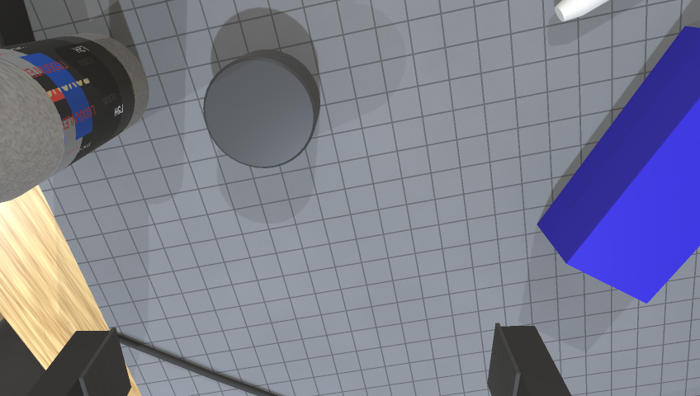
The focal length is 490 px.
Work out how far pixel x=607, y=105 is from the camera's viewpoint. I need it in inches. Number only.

8.3

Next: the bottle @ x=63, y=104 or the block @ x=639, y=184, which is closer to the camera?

bottle

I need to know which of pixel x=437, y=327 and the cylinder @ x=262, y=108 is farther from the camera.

pixel x=437, y=327

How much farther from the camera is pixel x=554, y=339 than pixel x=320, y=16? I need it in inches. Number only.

2.4

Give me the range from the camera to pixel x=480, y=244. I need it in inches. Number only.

9.4

